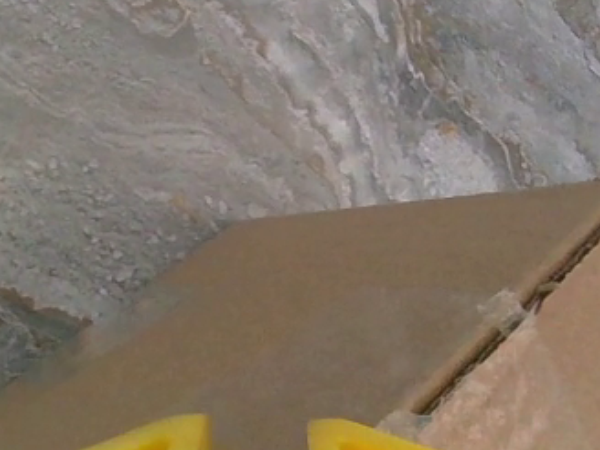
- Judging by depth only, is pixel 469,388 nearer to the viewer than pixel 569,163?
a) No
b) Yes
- b) Yes
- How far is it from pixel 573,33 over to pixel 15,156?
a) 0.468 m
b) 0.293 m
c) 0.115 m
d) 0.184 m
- b) 0.293 m
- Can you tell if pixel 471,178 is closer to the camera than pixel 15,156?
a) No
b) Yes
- a) No
